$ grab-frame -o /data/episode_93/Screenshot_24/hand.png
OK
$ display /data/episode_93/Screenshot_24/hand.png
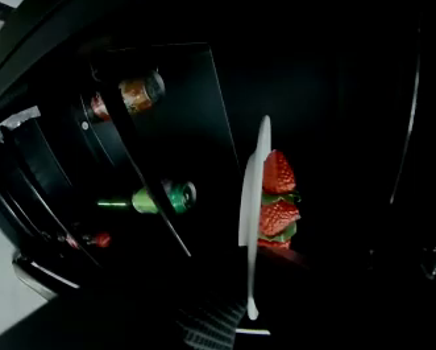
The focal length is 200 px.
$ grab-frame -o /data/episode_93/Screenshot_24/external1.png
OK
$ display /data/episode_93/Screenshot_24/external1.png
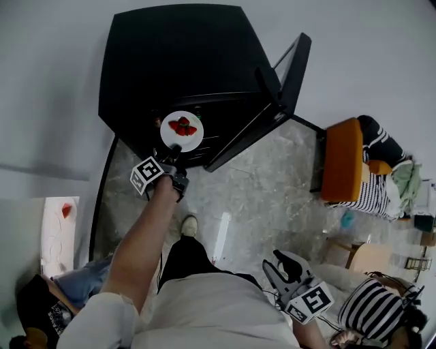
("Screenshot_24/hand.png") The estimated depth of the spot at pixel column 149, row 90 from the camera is 28.3 cm.
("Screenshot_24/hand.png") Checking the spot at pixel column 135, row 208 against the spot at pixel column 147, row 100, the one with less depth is the spot at pixel column 147, row 100.
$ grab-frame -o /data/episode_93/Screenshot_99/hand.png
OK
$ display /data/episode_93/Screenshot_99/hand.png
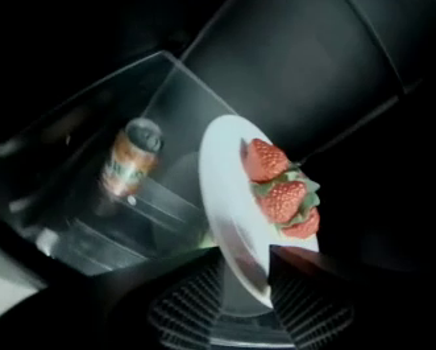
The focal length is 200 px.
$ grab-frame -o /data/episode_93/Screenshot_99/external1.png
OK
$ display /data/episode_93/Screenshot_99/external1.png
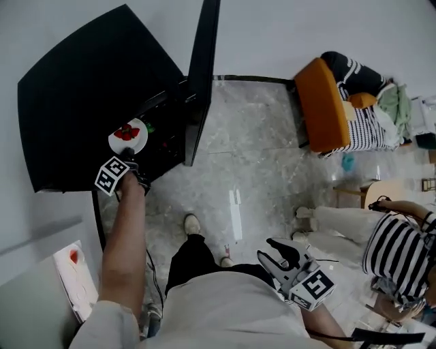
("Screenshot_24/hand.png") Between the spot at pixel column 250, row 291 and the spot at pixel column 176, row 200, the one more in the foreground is the spot at pixel column 250, row 291.
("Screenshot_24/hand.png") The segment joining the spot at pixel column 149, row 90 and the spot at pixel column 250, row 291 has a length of 28.9 cm.
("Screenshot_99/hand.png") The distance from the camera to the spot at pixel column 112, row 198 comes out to 29.3 cm.
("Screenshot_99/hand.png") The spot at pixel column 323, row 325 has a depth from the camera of 6.2 cm.
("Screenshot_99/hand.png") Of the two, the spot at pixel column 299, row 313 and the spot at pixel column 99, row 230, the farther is the spot at pixel column 99, row 230.
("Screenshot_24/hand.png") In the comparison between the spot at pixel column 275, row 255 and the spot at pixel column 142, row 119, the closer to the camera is the spot at pixel column 275, row 255.
